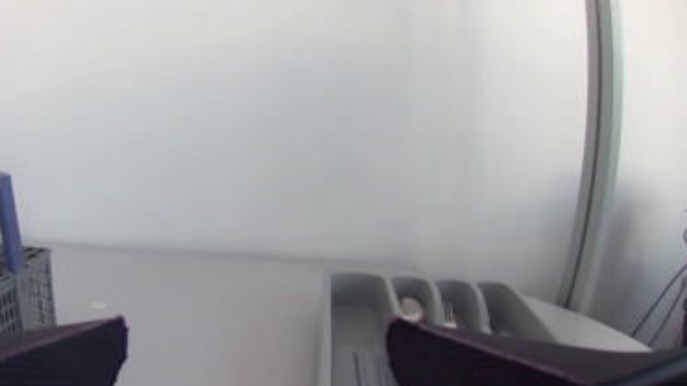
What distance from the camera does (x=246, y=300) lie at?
58.8 cm

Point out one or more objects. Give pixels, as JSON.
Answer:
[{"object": "tray", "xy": [331, 379]}]

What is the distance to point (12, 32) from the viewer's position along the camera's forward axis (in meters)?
0.643

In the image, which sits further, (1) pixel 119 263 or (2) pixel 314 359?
(1) pixel 119 263

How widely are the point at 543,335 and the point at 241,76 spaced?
0.652 m

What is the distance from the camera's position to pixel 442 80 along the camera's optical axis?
81.1 cm

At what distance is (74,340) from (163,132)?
2.450 ft

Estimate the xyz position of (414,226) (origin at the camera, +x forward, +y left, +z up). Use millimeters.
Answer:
(847, -146, -66)

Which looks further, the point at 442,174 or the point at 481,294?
the point at 442,174

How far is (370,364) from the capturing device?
0.447 metres

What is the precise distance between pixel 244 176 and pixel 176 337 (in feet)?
1.269

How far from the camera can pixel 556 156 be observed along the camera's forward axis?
34.62 inches

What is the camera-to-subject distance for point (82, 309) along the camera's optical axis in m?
0.467

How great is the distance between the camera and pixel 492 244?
2.900 ft

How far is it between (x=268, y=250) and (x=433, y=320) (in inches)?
15.60

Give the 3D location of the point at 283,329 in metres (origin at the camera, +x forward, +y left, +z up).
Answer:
(0.508, 0.073, -0.173)

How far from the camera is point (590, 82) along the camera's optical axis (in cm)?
63.8

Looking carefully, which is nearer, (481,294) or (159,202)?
(481,294)
